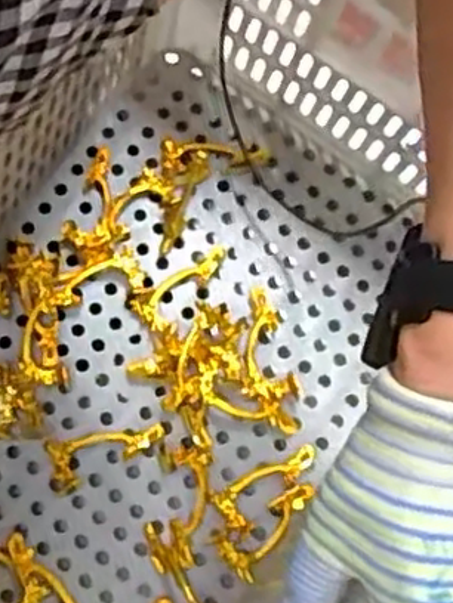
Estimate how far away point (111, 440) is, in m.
0.681
